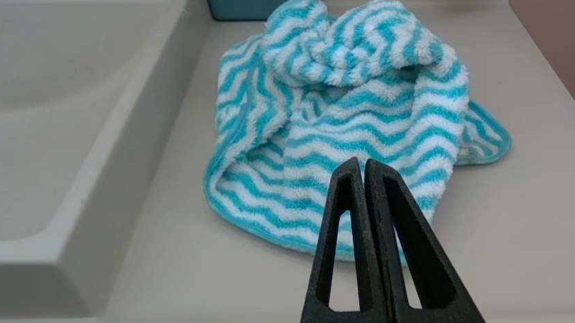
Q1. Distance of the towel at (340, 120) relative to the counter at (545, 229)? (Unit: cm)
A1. approximately 16.3 cm

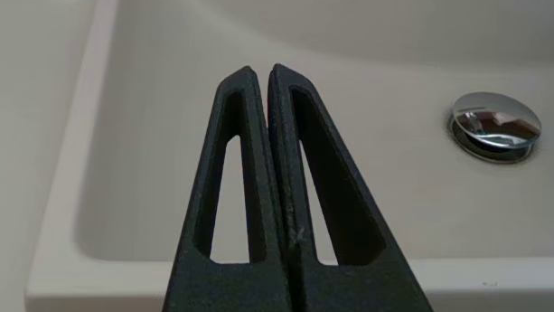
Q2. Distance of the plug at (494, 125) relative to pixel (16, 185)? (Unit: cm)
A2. approximately 35.0 cm

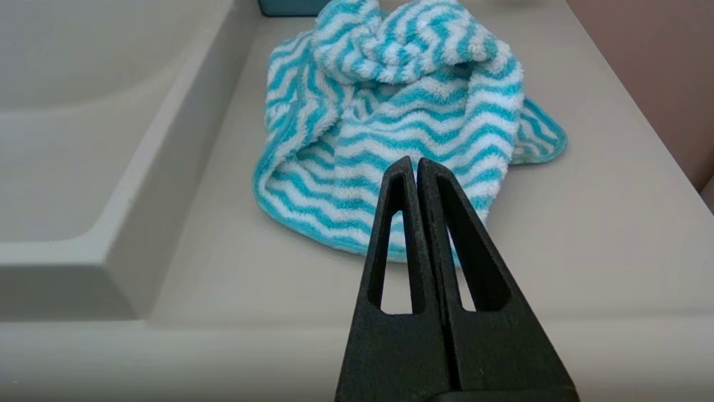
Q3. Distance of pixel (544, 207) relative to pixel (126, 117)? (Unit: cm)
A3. approximately 40.2 cm

